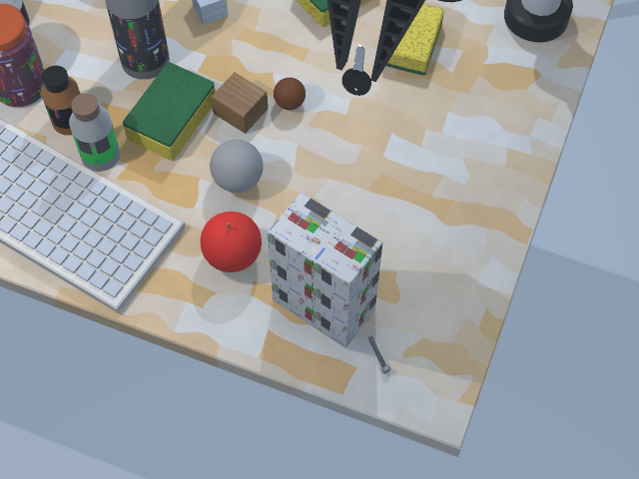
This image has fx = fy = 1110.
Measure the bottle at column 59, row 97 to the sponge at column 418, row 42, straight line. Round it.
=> 0.4m.
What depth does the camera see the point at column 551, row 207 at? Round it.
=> 2.1m.
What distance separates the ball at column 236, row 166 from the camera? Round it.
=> 1.3m.
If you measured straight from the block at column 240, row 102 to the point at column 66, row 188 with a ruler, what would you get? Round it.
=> 0.2m.
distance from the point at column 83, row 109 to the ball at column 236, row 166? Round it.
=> 0.2m.
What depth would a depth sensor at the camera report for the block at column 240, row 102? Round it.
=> 1.3m.
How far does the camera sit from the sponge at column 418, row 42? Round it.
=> 1.4m.
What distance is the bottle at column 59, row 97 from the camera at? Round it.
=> 1.3m.
